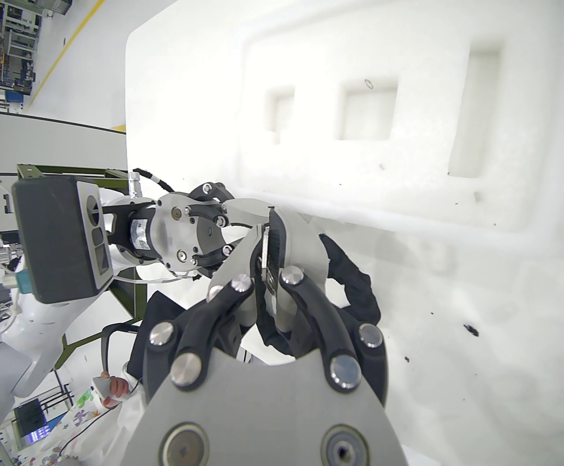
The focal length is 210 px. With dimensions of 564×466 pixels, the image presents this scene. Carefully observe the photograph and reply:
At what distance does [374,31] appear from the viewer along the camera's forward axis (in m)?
0.169

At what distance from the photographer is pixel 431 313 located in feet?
0.679

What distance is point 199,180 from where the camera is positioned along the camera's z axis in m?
0.363

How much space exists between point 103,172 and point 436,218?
48.64 inches

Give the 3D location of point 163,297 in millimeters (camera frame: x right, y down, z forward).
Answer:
(-345, 225, 650)

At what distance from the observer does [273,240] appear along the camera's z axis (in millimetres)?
119

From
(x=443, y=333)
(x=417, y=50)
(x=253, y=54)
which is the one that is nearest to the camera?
(x=417, y=50)

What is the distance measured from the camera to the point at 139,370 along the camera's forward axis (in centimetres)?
67.3

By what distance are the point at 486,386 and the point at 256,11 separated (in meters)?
0.504

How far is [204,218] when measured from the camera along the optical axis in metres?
0.184

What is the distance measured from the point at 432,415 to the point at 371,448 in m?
0.292

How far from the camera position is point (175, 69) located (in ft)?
1.160

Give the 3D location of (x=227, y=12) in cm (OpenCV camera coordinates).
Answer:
(-6.4, -30.0, 27.5)

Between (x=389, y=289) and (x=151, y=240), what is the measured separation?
0.821 feet

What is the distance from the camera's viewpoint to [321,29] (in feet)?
0.635

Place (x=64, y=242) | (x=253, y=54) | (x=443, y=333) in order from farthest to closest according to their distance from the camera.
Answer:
(x=253, y=54) → (x=443, y=333) → (x=64, y=242)

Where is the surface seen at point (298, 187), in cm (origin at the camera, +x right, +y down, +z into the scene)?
(2.7, -4.1, 22.9)

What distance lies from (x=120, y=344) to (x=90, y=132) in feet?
7.644

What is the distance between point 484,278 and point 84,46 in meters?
3.799

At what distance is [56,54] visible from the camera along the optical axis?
2.881 m

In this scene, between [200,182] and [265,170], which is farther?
[200,182]

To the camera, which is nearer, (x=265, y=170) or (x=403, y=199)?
(x=403, y=199)

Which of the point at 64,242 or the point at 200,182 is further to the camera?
the point at 200,182
